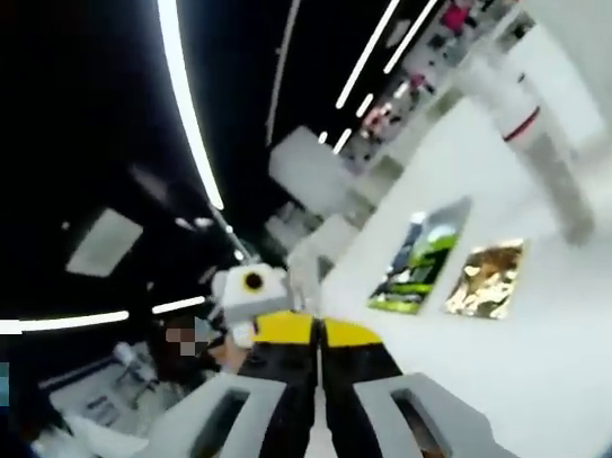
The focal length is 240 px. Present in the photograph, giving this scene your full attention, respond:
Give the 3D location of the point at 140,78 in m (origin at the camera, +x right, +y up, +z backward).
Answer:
(-1.495, 1.277, -1.406)

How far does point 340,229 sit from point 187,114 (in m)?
1.927

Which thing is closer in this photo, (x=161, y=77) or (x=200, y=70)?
(x=161, y=77)

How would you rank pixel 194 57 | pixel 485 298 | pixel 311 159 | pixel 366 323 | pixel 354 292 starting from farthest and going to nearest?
pixel 311 159
pixel 194 57
pixel 354 292
pixel 366 323
pixel 485 298

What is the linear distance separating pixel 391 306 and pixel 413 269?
2.12 inches

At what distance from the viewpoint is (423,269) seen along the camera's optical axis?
9.48 inches

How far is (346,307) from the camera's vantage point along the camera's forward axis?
361 millimetres

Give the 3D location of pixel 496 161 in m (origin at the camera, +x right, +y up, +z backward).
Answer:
(0.245, 0.084, -0.228)

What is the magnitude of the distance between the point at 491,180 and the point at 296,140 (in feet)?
14.519

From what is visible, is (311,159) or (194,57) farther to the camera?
(311,159)

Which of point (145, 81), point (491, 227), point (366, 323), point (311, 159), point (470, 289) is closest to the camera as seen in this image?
point (470, 289)

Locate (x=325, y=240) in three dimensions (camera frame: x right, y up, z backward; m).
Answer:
(0.170, -0.101, -2.140)

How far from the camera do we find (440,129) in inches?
26.93

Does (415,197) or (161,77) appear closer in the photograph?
(415,197)

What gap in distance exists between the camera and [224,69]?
2.258m

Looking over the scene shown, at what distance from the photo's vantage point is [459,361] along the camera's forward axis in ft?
0.373

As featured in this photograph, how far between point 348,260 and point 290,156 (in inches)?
157.78

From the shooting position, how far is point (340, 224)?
85.52 inches

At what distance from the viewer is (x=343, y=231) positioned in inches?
84.70

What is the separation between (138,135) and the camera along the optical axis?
1876mm

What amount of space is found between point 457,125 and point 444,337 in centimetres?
60.8

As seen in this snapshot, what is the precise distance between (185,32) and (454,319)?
258.4 centimetres

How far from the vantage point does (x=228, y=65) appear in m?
2.246
